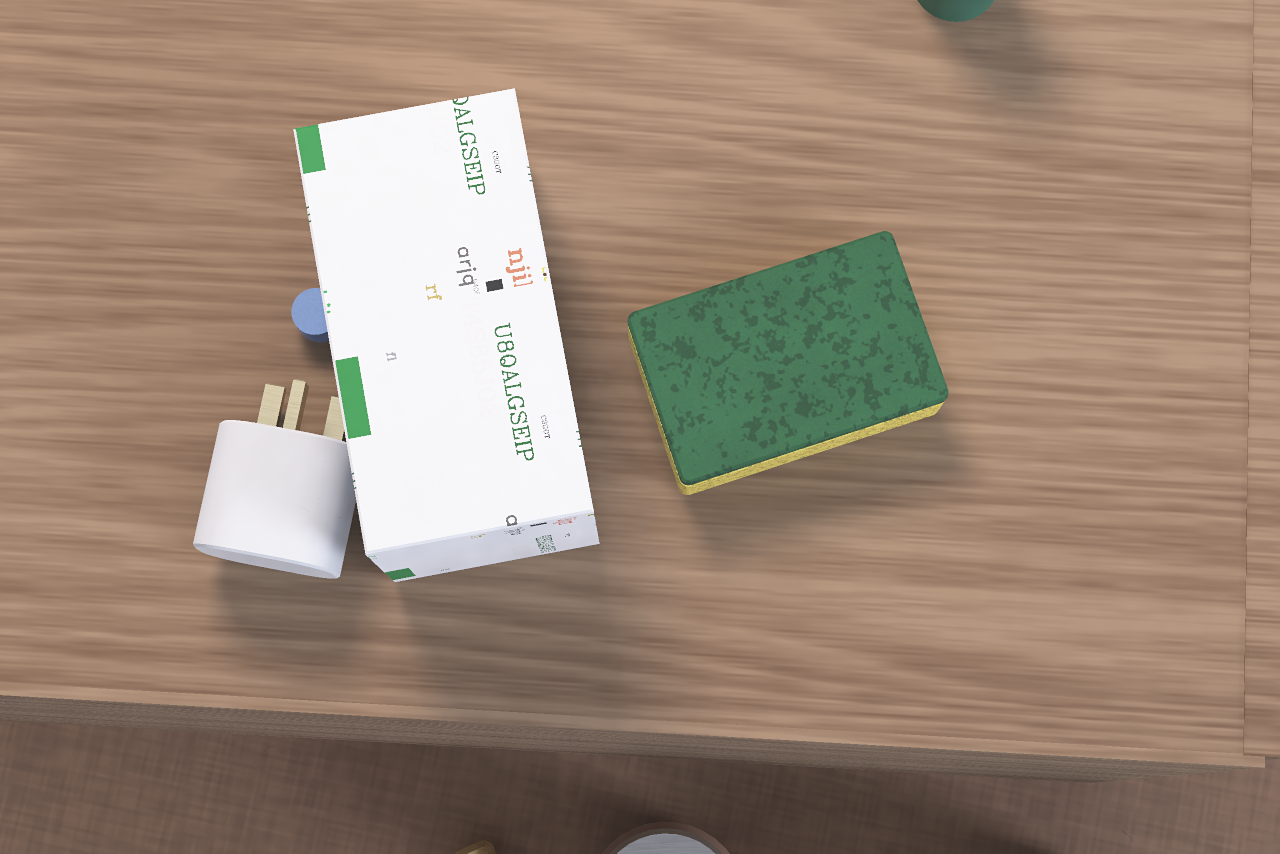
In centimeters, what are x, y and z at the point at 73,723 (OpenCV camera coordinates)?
(-25.2, 13.2, 103.8)

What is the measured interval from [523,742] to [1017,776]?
226 millimetres

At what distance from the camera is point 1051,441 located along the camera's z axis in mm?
769

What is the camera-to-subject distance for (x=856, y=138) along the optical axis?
787 millimetres

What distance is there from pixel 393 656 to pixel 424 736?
18.2cm

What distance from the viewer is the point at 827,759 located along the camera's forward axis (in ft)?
3.051

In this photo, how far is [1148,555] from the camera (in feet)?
2.503

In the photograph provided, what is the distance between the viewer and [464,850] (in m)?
1.026

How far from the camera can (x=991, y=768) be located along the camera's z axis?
924 mm

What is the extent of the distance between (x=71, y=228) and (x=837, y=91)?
262 millimetres

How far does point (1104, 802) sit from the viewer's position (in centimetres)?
104.8

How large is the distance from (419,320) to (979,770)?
1.239 ft

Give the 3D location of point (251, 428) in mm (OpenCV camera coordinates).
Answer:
(-122, 0, 730)

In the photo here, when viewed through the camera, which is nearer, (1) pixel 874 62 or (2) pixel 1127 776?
(1) pixel 874 62

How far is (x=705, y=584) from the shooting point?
0.762 metres

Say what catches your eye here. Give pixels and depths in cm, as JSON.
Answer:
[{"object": "sponge", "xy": [786, 362], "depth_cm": 74.4}, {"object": "plug", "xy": [279, 490], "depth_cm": 72.7}]

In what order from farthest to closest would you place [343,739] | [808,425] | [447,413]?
[343,739], [808,425], [447,413]

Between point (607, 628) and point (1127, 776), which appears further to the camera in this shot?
point (1127, 776)
